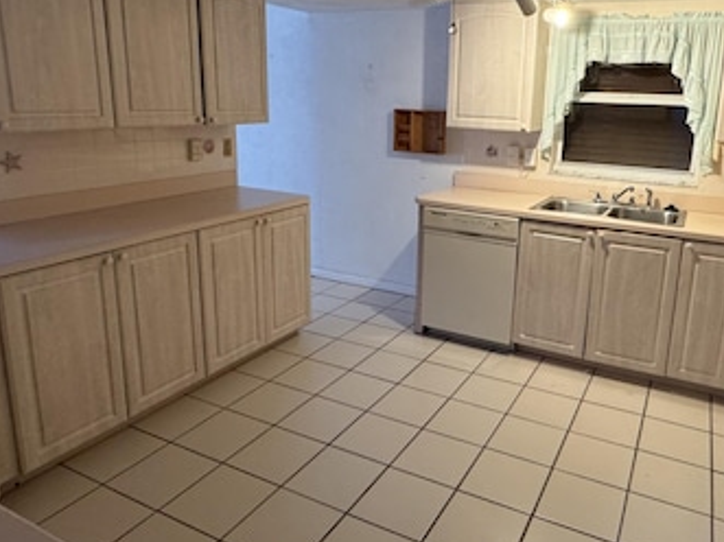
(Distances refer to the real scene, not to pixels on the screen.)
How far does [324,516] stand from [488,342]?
5.24 ft

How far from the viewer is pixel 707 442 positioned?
2.41 metres

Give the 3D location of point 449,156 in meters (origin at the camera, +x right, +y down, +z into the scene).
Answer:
(0.65, -0.83, 3.89)

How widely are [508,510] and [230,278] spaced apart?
1735 mm

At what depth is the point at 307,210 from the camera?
3.43m

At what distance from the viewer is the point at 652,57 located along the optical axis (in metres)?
2.91

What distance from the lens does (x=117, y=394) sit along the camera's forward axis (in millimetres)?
2589

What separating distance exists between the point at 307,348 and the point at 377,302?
34.7 inches

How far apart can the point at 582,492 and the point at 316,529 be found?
1019mm

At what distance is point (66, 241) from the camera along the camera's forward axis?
7.85ft

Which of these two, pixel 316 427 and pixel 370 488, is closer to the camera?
pixel 370 488

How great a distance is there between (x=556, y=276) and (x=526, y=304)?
0.85 ft

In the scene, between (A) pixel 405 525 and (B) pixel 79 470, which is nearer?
(A) pixel 405 525

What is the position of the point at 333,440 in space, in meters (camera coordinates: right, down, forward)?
(-0.09, 0.73, 2.57)

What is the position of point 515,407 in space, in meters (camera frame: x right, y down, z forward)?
(0.79, 0.67, 2.76)

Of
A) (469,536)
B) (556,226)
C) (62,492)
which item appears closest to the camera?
(469,536)

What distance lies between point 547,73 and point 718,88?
984 mm

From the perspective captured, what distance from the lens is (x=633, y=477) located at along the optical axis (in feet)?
7.30

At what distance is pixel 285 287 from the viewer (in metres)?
3.38

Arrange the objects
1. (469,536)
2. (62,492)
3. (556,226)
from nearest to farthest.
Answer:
(469,536) → (62,492) → (556,226)

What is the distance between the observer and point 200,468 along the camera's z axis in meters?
2.44

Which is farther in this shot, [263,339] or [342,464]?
[263,339]

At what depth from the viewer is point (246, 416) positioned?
9.18 ft
